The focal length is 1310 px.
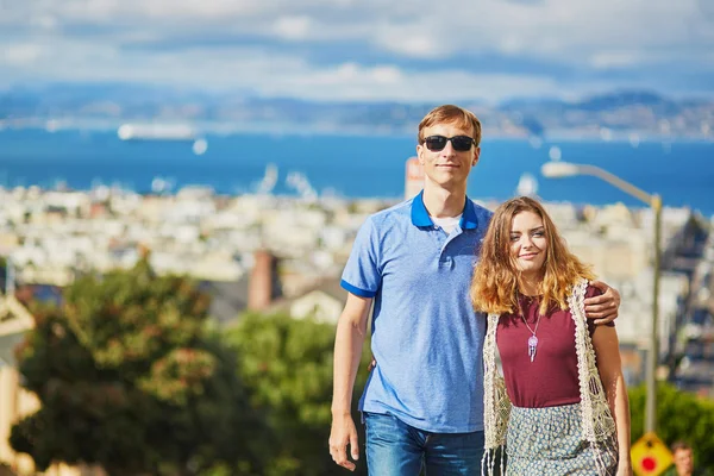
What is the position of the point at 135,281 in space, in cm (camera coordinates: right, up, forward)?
(-437, -86, 2584)

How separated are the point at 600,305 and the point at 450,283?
0.52m

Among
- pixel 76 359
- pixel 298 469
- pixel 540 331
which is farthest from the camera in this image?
pixel 298 469

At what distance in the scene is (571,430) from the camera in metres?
4.22

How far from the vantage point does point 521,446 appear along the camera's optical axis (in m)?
4.29

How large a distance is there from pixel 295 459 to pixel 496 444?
32770 millimetres

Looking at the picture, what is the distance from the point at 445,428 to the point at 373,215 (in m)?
0.79

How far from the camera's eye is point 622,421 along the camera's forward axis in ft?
14.1

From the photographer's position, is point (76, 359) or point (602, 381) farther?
point (76, 359)

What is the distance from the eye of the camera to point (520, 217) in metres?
4.38

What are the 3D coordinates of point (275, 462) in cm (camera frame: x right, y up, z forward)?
(-216, -594, 3472)

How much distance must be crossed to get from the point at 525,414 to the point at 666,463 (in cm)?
815

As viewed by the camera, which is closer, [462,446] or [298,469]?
[462,446]

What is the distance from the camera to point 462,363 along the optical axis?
14.5 ft

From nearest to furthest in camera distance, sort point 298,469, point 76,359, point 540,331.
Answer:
point 540,331 < point 76,359 < point 298,469

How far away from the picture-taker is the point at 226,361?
29.2 meters

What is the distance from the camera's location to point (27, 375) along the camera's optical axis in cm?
2481

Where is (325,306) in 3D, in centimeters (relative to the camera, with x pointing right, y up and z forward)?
(-149, -323, 6197)

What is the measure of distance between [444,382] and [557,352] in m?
0.43

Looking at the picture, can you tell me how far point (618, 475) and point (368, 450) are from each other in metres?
0.90

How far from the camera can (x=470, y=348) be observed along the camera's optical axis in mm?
4426

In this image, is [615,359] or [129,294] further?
[129,294]

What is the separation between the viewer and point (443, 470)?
14.9 feet
